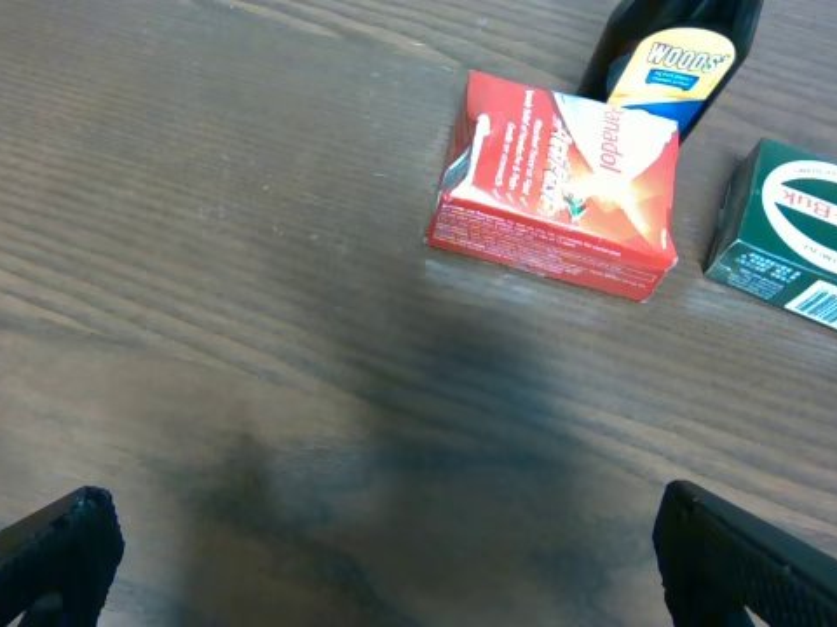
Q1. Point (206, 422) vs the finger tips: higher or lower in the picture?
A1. Higher

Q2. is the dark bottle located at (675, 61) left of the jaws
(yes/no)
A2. No

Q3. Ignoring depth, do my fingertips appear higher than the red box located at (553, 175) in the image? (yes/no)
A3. No

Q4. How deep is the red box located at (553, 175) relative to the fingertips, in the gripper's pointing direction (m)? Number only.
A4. 0.133

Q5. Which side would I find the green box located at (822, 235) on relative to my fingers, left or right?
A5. right

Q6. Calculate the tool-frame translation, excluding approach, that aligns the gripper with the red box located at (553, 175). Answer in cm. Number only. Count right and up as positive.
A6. (+6.5, +2.8)

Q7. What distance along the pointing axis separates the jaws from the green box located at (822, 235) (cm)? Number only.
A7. 12.9

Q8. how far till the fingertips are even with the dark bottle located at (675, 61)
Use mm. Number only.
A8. 157

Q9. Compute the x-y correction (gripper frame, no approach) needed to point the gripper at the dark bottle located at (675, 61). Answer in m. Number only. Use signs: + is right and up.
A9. (+0.112, +0.065)

